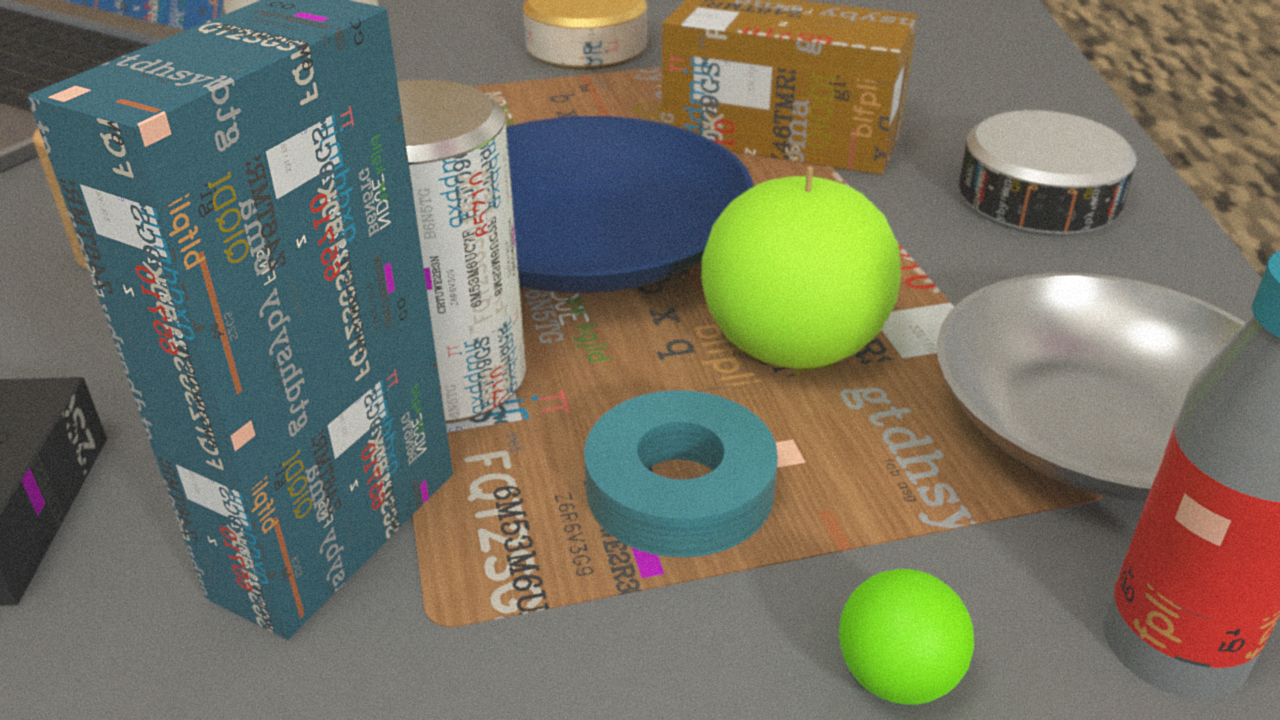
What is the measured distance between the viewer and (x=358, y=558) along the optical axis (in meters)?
0.379

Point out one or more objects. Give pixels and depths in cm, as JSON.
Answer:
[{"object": "box", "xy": [263, 289], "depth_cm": 30.1}]

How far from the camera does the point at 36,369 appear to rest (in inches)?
18.79

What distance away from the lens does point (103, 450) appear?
434mm

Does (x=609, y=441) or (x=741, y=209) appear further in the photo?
(x=741, y=209)

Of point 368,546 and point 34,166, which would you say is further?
point 34,166

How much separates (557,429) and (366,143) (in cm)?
15.8

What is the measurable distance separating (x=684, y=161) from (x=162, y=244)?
0.354 m

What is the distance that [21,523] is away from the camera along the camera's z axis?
0.373 m

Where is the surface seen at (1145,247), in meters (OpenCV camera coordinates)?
(0.255, -0.057, 0.556)

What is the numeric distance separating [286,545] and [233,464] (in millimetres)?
42

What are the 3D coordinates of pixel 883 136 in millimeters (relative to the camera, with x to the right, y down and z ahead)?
(134, -123, 604)

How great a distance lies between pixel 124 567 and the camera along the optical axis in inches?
15.13

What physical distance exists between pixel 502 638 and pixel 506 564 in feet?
0.104

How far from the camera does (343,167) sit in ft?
1.037

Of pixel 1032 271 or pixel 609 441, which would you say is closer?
pixel 609 441

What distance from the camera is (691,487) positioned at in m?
0.387

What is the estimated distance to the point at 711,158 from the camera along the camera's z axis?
57.4 cm
